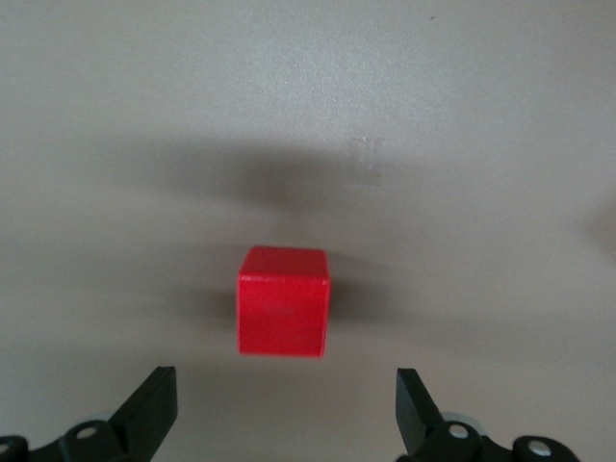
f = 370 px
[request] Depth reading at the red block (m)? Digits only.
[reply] 0.203
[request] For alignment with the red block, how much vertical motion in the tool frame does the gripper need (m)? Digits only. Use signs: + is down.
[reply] -0.032
